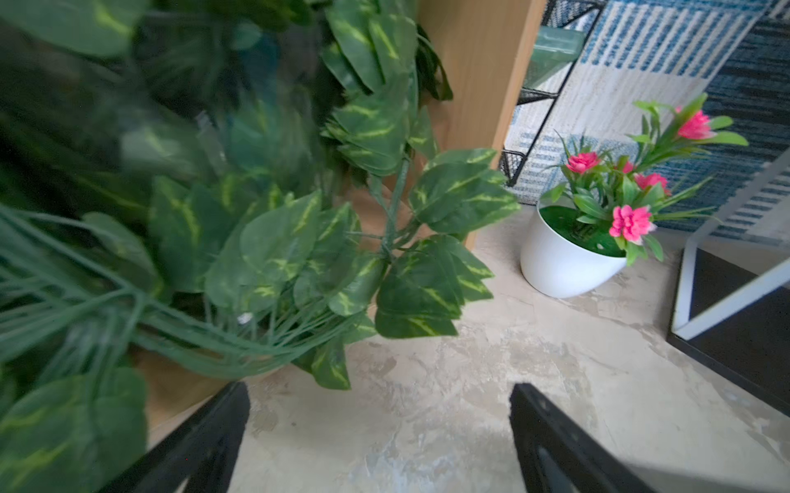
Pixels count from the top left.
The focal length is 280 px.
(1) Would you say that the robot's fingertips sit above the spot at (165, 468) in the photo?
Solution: Yes.
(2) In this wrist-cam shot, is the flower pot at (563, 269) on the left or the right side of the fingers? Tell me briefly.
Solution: Looks like right.
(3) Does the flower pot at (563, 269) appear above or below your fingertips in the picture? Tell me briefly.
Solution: In the picture, the flower pot at (563, 269) is above the fingertips.
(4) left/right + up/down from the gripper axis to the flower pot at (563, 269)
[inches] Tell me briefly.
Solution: Move 7.6 inches to the right and 2.7 inches down.
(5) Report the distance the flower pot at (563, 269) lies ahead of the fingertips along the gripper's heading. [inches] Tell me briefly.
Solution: That'd be 7.2 inches.
